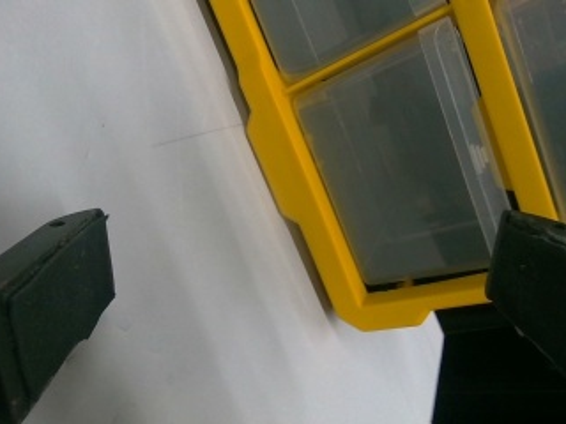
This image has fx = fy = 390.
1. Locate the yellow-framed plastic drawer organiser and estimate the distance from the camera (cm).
column 388, row 177, 19.1 cm
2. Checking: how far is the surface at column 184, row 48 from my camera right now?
Its depth is about 18.2 cm.
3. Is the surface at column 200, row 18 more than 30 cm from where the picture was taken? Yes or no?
no
